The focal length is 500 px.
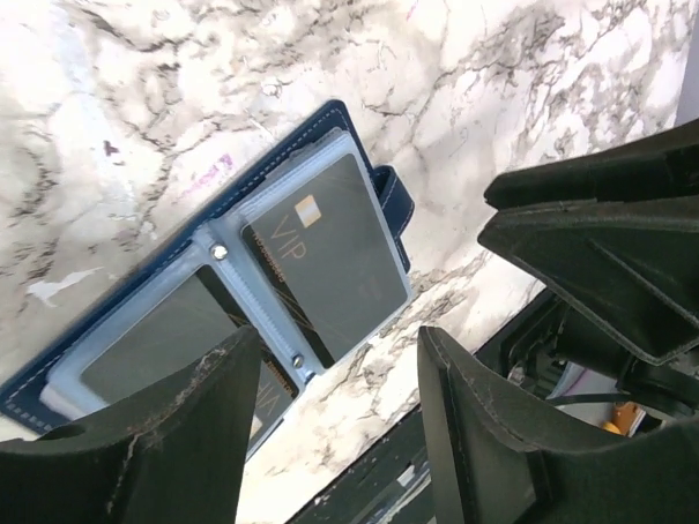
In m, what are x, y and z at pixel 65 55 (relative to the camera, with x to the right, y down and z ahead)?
(-0.077, -0.056, 0.138)

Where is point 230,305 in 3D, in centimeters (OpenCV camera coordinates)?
(-4.4, 1.6, 18.5)

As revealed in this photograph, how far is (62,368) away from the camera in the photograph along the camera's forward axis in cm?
15.4

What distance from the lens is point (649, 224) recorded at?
0.502 feet

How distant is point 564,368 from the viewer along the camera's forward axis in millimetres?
481

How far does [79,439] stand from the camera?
6.7cm

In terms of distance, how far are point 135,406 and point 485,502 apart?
0.06 meters

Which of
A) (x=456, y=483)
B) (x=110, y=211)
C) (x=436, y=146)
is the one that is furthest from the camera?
(x=436, y=146)

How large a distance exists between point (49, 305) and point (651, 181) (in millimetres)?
201

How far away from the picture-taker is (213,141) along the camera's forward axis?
174mm

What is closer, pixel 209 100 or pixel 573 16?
pixel 209 100

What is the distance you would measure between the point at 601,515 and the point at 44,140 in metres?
0.15

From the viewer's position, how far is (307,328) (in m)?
0.21

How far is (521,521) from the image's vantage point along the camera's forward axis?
5.9 cm

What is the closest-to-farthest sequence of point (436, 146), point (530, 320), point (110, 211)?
point (110, 211), point (436, 146), point (530, 320)

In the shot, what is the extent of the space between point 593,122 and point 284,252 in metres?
0.32

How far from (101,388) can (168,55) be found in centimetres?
10.8

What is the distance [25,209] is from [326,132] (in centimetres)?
10.8

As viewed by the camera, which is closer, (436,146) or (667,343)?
(667,343)

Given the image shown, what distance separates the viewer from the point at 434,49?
0.24 metres

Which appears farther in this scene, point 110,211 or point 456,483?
point 110,211

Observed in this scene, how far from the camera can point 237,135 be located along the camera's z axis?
180 mm

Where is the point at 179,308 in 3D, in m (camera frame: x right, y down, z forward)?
(-0.058, 0.016, 0.172)
